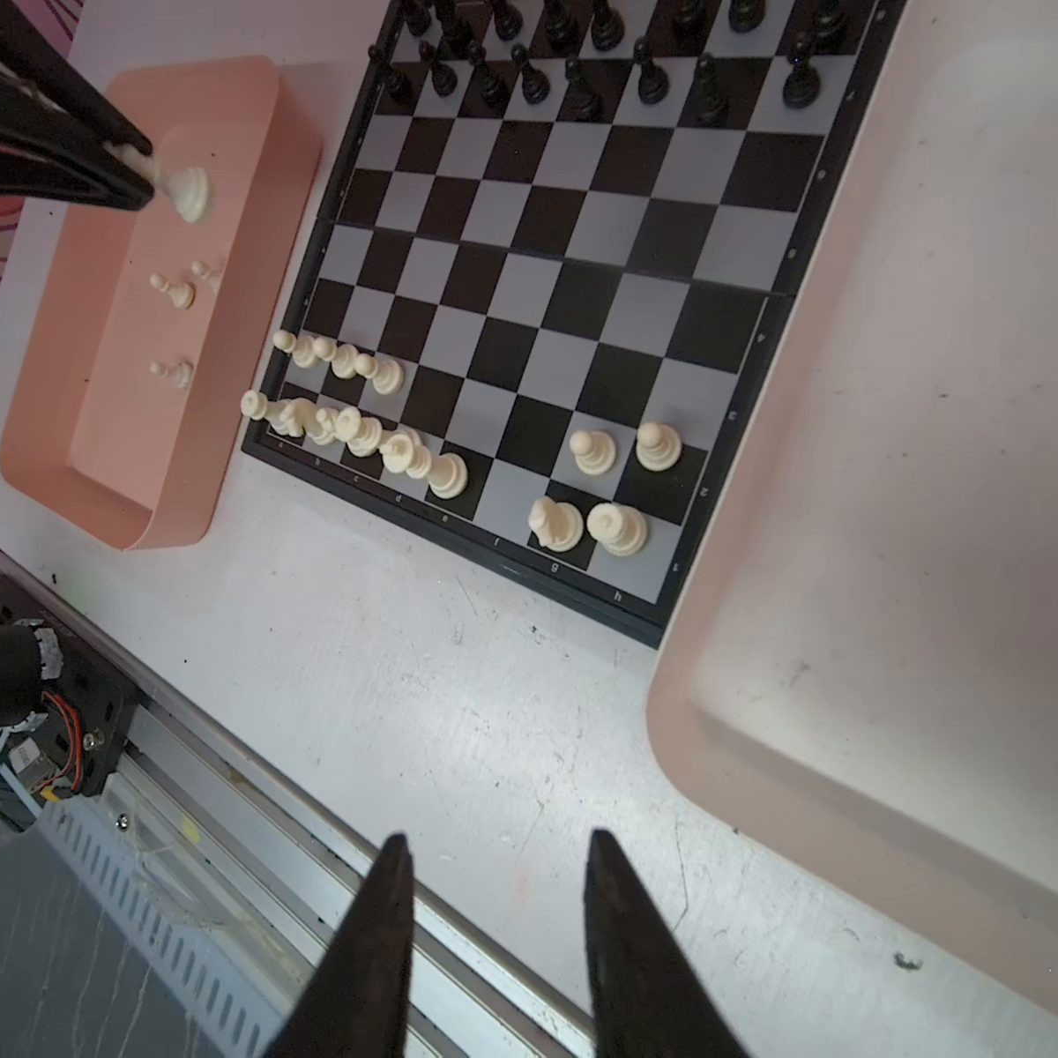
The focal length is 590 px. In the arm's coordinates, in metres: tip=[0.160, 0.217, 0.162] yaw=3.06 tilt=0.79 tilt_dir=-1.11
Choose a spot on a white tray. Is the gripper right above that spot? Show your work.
White tray: pixel (1012, 681)
Spot straight below the gripper: (644, 751)
Error right in the picture ≈ 0.105 m
Error up in the picture ≈ 0.022 m
Picture right, in the arm's axes = (cos(yaw), sin(yaw)) = (cos(3.06), sin(3.06)) = (-0.997, 0.082)
Picture up, in the arm's axes = (-sin(yaw), cos(yaw)) = (-0.082, -0.997)
Move = error right × picture right + error up × picture up = 0.105 × (-0.997, 0.082) + 0.022 × (-0.082, -0.997) = (-0.106, -0.013) m
Goal = tip + move = (0.160, 0.217) + (-0.106, -0.013) = (0.054, 0.204) m
Distance to move = √((-0.106)² + (-0.013)²) = 0.107 m
Lined up (within 0.02 m)? 0.107 ≥ 0.02, so no
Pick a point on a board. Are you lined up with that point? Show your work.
Board: pixel (571, 266)
Spot straight below the gripper: (644, 751)
Error right in the picture ≈ -0.025 m
Error up in the picture ≈ 0.178 m
Picture right, in the arm's axes = (cos(yaw), sin(yaw)) = (cos(3.06), sin(3.06)) = (-0.997, 0.082)
Picture up, in the arm's axes = (-sin(yaw), cos(yaw)) = (-0.082, -0.997)
Move = error right × picture right + error up × picture up = -0.025 × (-0.997, 0.082) + 0.178 × (-0.082, -0.997) = (0.010, -0.180) m
Goal = tip + move = (0.160, 0.217) + (0.010, -0.180) = (0.170, 0.037) m
Distance to move = √(0.010² + (-0.180)²) = 0.180 m
Lined up (within 0.02 m)? 0.180 ≥ 0.02, so no
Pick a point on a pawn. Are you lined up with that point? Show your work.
Pawn: pixel (536, 85)
Spot straight below the gripper: (644, 751)
Error right in the picture ≈ -0.035 m
Error up in the picture ≈ 0.258 m
Picture right, in the arm's axes = (cos(yaw), sin(yaw)) = (cos(3.06), sin(3.06)) = (-0.997, 0.082)
Picture up, in the arm's axes = (-sin(yaw), cos(yaw)) = (-0.082, -0.997)
Move = error right × picture right + error up × picture up = -0.035 × (-0.997, 0.082) + 0.258 × (-0.082, -0.997) = (0.014, -0.260) m
Goal = tip + move = (0.160, 0.217) + (0.014, -0.260) = (0.174, -0.043) m
Distance to move = √(0.014² + (-0.260)²) = 0.260 m
Lined up (within 0.02 m)? 0.260 ≥ 0.02, so no
